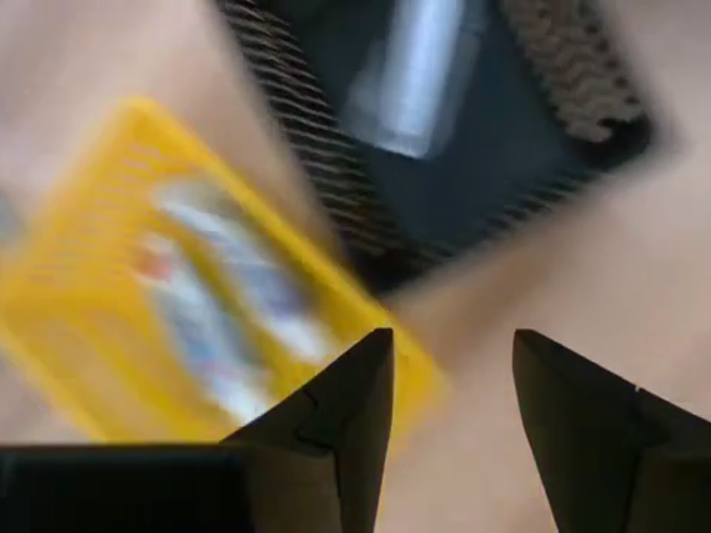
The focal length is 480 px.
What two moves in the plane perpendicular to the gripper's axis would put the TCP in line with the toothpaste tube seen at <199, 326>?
The gripper should go 10.1 cm left and 3.6 cm down.
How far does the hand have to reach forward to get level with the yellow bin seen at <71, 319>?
About 9.1 cm.
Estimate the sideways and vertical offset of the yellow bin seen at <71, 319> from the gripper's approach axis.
In the gripper's frame, pointing the fingers straight at the yellow bin seen at <71, 319> calls for a shift of 16.0 cm left and 3.5 cm down.
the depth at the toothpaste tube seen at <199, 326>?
It's 20.4 cm away.
